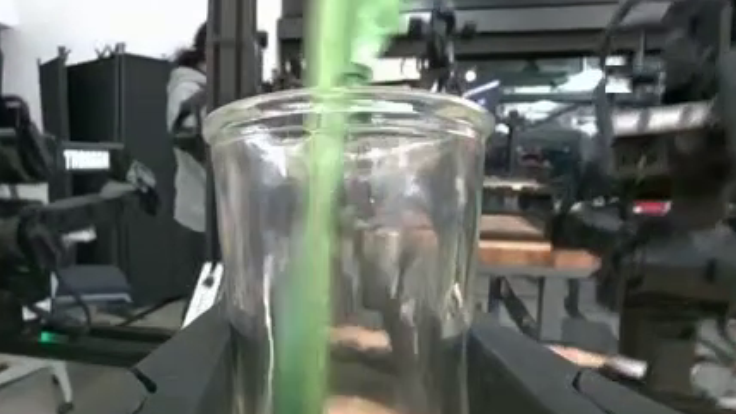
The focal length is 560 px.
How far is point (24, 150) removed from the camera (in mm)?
517

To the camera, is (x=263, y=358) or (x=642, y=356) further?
(x=642, y=356)

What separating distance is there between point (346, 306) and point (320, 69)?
3.8 cm

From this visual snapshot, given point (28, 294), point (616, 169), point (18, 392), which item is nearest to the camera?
point (616, 169)

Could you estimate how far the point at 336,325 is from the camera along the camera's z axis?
3.36 inches

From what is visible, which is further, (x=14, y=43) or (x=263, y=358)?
(x=14, y=43)

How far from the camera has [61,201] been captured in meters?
0.59

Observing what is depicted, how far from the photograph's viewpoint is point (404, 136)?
8.8cm

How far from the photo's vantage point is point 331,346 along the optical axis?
8.5cm

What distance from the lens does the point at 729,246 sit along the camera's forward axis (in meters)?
0.43

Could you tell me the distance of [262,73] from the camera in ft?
1.59

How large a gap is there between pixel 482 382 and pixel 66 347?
550mm

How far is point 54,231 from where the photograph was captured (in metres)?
0.55

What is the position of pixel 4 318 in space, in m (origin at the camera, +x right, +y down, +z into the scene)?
(-0.369, 0.113, 0.522)

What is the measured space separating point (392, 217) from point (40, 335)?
22.58 inches

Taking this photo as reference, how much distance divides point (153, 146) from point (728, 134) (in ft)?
11.07

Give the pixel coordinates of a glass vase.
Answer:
(344,323)

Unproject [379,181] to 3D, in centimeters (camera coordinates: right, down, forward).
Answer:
(0.1, -0.4, 8.7)
